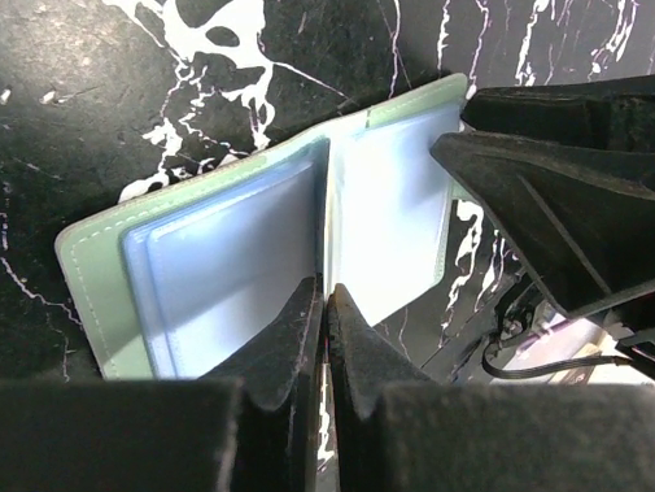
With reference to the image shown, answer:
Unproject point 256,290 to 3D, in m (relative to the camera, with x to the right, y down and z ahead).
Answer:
(-0.024, 0.015, 0.171)

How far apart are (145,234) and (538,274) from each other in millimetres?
135

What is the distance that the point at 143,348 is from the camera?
15.0cm

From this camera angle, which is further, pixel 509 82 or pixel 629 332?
pixel 509 82

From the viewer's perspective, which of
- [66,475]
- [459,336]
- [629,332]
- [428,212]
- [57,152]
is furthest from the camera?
[459,336]

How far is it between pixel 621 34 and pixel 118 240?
0.319 m

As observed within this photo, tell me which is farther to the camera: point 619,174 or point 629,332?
point 629,332

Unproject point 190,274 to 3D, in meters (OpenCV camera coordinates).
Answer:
(-0.040, 0.008, 0.148)

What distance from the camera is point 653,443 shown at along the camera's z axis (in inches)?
1.24

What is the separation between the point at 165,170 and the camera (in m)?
0.130

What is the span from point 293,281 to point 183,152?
0.227ft

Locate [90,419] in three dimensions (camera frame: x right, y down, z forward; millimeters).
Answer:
(-15, 11, 33)

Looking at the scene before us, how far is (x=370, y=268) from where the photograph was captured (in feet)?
0.694

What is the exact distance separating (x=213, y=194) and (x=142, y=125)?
2.9 centimetres

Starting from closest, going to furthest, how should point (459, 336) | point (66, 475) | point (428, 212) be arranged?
point (66, 475)
point (428, 212)
point (459, 336)

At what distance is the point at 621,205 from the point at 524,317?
27.2 centimetres

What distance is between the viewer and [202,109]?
5.06 inches

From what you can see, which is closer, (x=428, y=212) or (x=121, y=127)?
(x=121, y=127)

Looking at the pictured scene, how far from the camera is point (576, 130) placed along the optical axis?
0.592 ft

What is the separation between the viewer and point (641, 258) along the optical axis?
15.7cm

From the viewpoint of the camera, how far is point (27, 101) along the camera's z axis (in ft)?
0.330

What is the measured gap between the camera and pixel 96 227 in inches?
4.81

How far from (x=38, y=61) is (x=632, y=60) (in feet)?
1.201
